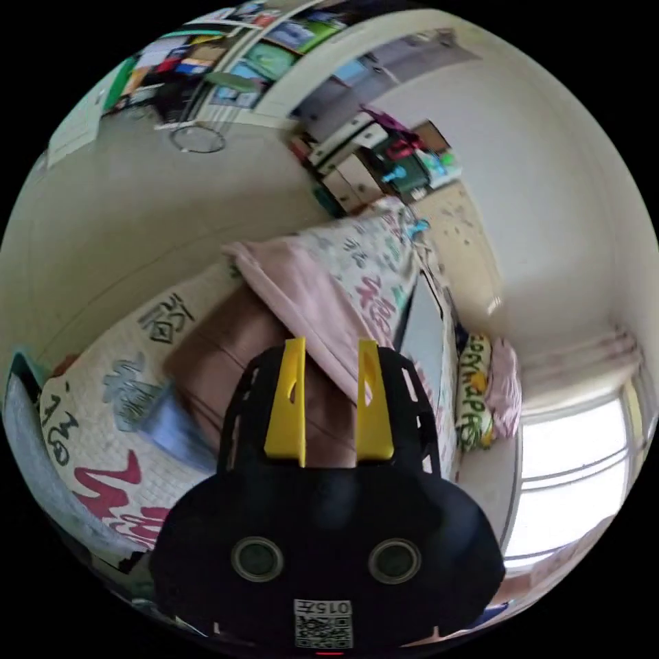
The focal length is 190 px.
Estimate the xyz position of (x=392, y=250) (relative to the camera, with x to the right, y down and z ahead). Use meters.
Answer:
(0.283, -0.409, 0.848)

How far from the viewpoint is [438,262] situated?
1.34m

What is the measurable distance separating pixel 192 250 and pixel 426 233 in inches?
57.69

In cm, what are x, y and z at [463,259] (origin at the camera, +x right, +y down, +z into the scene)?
(108.9, -64.2, 133.0)

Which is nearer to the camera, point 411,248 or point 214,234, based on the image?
point 214,234

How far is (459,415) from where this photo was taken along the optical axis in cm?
108.2

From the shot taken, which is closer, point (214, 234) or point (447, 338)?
point (214, 234)

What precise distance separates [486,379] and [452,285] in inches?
33.61

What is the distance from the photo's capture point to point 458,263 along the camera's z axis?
136.4 centimetres

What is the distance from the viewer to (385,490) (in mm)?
44

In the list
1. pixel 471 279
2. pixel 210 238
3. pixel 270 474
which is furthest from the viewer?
pixel 471 279

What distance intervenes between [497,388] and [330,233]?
1417mm

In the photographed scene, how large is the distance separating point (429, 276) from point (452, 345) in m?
0.56

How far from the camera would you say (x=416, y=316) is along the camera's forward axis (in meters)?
0.82

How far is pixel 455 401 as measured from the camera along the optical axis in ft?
3.87

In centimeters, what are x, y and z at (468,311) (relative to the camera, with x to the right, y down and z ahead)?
(127.7, -23.6, 155.2)

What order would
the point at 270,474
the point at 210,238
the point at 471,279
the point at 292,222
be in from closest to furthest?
the point at 270,474 → the point at 210,238 → the point at 292,222 → the point at 471,279

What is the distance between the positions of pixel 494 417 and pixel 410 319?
1.03 metres

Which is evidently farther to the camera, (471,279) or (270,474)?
(471,279)

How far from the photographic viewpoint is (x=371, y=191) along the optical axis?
3.450 ft

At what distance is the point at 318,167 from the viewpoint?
3.718ft

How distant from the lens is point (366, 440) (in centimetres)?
6.4

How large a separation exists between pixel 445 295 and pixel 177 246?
1.79 meters
